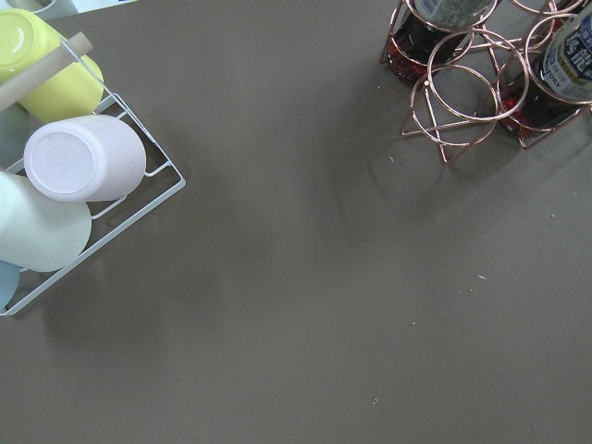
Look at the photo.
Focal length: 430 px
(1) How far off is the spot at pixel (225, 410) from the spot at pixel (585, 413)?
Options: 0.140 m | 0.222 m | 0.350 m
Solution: 0.350 m
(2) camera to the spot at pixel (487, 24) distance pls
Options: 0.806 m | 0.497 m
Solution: 0.497 m
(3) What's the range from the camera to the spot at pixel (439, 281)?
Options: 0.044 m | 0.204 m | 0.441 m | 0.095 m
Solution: 0.441 m
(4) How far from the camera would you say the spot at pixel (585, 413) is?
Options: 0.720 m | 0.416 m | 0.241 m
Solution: 0.416 m
